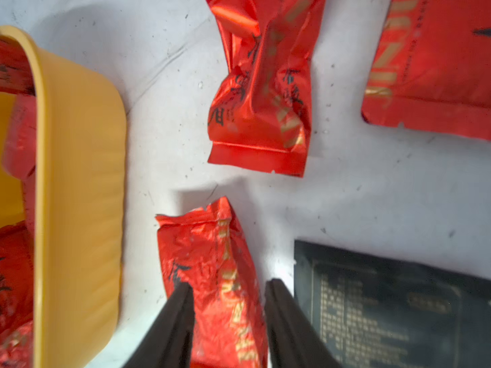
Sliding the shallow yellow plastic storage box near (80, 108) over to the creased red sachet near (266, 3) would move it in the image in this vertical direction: up.
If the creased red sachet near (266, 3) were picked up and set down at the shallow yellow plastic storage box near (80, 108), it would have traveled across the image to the left.
